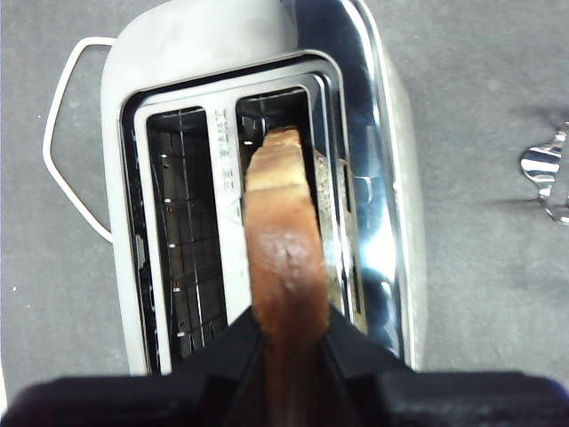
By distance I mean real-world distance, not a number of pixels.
For the log: distance between the spot at column 428, row 286 and the spot at column 450, row 309? -> 2.4 cm
Can you estimate how far the spot at column 467, row 233 is from the spot at column 382, row 204? -> 18.7 cm
Straight-line distance, the spot at column 231, row 194 to the spot at column 519, row 292? -> 25.0 cm
Estimate how far from the lens the spot at column 450, row 309 is. -> 33.5 cm
What depth does the camera see the spot at column 231, row 194 at? -> 19.6 cm
Going by depth from the camera, is the spot at column 382, row 204 the nearer one relative to the spot at column 467, row 233? -> yes
Depth reading at the spot at column 65, row 108? -> 46.8 cm
What's the range from the camera to the spot at column 428, row 286? -> 34.0 cm
